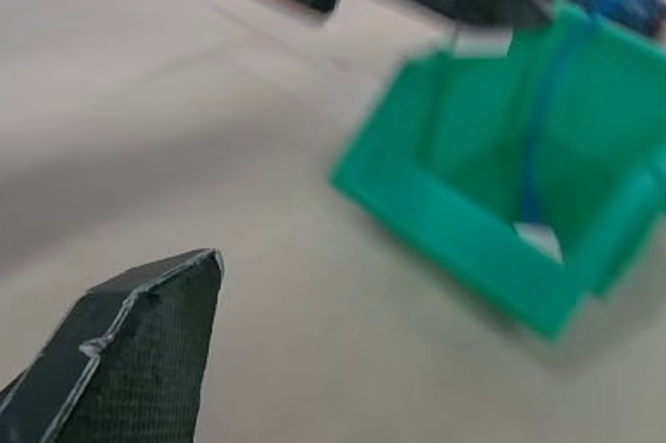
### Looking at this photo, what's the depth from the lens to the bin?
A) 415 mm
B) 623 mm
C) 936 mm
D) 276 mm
D

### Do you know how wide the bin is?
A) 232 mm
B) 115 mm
B

